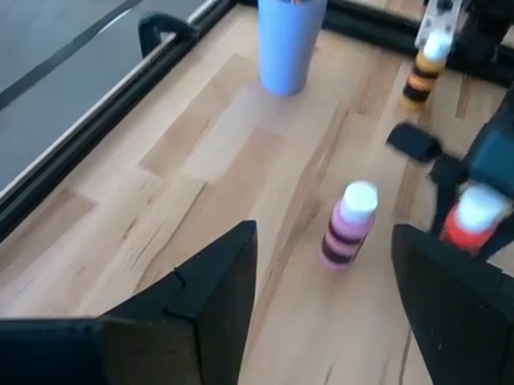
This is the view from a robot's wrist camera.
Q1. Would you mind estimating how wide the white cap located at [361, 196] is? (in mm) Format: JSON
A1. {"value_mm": 26}

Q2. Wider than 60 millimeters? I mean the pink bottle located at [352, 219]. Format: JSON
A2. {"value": false}

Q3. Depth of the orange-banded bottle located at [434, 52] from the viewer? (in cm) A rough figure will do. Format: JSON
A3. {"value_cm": 44}

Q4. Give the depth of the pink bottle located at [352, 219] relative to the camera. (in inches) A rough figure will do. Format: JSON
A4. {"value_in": 12}

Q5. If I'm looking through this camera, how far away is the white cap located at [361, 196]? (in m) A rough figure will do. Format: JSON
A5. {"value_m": 0.29}

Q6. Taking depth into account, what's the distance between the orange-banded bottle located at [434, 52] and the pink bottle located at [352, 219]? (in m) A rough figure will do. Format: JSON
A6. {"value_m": 0.25}

